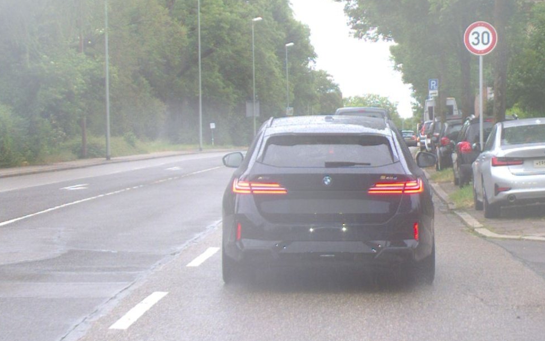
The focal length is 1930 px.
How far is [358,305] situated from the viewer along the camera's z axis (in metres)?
15.8

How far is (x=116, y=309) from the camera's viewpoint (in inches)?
563

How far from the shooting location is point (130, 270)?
1803 cm

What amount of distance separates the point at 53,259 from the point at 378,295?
466cm

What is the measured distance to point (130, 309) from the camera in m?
14.4

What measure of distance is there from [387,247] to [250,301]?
124 cm

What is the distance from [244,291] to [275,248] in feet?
1.42

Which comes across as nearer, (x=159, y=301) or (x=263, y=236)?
(x=159, y=301)

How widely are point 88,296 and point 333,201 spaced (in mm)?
2153

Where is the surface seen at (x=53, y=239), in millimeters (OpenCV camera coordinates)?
(-2495, 784, 22000)

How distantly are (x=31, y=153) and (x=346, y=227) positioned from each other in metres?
58.0

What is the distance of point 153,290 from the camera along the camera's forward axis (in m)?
16.0

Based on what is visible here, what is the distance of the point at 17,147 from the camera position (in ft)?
233

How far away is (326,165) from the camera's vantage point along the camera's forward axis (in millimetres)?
15973

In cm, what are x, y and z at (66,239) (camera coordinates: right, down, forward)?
(-236, 79, 2210)

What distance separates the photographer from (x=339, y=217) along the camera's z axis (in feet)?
52.3

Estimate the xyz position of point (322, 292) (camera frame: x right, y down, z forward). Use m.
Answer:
(0.41, 1.00, 15.97)

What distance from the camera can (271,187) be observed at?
1599cm

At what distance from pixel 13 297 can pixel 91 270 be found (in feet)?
9.90
